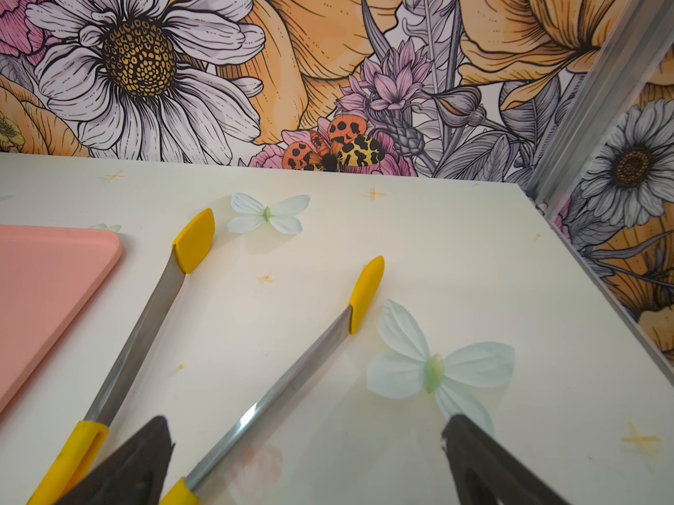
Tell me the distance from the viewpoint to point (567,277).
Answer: about 29.9 cm
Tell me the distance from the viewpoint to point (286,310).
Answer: about 23.9 cm
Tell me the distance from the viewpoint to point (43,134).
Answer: about 40.5 cm
